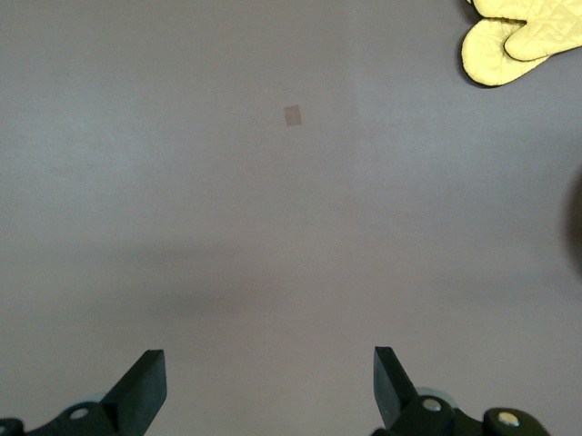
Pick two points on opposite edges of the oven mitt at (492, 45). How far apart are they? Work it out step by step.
True size: about 9.9 cm
Edges: (476, 24), (517, 78)
Size in pixels = sqrt((517 - 476)^2 + (78 - 24)^2) = 68 px
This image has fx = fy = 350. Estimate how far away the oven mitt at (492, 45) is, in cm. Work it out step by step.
Distance = focal length * true size / size in pixels = 350 * 9.9 / 68 = 51.0 cm
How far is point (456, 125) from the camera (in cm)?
54.3
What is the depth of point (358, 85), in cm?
54.1
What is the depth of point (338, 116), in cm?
54.7
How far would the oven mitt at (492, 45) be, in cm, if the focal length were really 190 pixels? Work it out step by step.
Distance = focal length * true size / size in pixels = 190 * 9.9 / 68 = 27.7 cm
